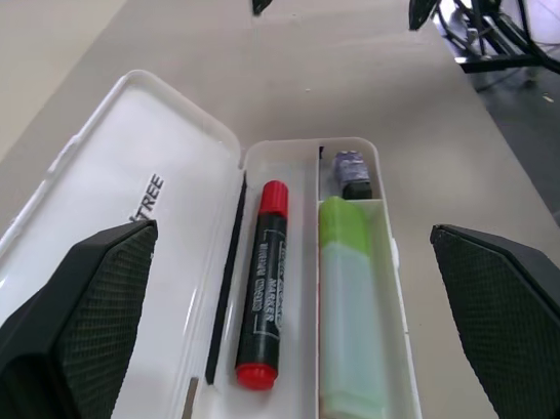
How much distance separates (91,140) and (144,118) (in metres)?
0.04

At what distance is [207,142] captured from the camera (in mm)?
260

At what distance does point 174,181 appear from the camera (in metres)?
0.22

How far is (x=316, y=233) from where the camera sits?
23.2cm

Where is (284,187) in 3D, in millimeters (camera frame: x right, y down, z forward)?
(3, -13, 253)

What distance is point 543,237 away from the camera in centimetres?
21.1

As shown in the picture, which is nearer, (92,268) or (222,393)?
(92,268)

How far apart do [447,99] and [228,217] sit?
0.656ft

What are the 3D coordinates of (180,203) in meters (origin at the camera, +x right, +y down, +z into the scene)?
(-0.054, -0.003, 0.218)

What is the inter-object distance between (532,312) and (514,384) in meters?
0.01

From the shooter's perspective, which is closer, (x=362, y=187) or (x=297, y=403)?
(x=297, y=403)

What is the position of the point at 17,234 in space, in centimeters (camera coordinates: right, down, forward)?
(-9.8, 0.9, 14.6)

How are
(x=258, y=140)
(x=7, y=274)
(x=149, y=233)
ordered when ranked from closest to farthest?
(x=149, y=233) < (x=7, y=274) < (x=258, y=140)

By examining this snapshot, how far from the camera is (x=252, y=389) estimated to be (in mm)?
178

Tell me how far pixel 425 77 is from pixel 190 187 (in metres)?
0.24

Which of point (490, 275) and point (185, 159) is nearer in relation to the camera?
point (490, 275)

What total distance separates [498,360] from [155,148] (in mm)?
189

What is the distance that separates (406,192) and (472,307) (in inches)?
6.67

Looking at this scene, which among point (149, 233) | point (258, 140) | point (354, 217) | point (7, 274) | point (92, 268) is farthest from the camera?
point (258, 140)

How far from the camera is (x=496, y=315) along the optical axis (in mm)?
75

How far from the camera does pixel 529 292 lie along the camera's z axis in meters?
0.07

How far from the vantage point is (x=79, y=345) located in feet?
0.20

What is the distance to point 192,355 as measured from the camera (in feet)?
0.60
